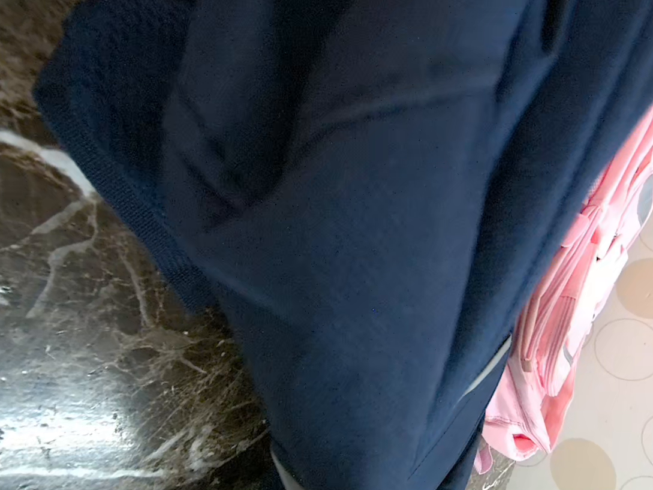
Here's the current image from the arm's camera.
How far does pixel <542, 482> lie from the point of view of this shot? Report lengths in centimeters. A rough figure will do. 73cm
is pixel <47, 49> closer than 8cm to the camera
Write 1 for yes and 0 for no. 0
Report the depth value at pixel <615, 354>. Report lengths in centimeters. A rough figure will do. 71cm
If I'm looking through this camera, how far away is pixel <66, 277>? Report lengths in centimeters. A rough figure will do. 15cm
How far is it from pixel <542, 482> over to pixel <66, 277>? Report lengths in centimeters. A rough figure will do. 87cm
